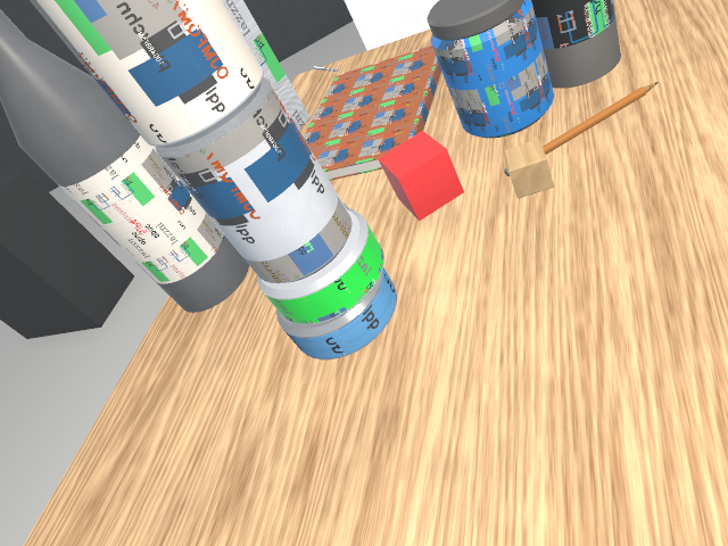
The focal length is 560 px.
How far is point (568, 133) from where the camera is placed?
449 millimetres

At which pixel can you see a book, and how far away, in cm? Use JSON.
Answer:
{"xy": [372, 113], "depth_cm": 61.7}

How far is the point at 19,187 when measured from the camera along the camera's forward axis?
6.281 ft

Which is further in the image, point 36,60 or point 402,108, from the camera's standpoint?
point 402,108

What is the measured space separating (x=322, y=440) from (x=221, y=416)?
94 mm

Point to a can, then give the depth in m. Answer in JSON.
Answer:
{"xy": [265, 190], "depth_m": 0.314}

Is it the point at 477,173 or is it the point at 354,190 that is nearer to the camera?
the point at 477,173

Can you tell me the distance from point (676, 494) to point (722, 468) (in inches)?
0.95

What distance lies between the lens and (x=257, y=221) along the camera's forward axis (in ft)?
1.063

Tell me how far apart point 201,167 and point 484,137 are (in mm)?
289

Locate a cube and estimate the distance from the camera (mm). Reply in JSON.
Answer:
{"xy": [421, 174], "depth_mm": 444}

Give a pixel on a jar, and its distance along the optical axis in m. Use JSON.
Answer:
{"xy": [491, 64], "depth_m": 0.447}

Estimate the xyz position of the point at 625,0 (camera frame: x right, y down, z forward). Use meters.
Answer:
(0.275, -0.288, 0.575)

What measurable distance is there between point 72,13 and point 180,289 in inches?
11.10

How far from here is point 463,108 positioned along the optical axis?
493 millimetres

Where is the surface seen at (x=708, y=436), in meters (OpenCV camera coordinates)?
(0.162, 0.077, 0.255)

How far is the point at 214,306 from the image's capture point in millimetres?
512

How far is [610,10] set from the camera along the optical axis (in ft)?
1.541

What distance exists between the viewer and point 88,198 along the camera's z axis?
433 millimetres

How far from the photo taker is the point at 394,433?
33.4 centimetres

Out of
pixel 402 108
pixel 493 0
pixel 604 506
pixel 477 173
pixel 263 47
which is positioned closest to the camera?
pixel 604 506
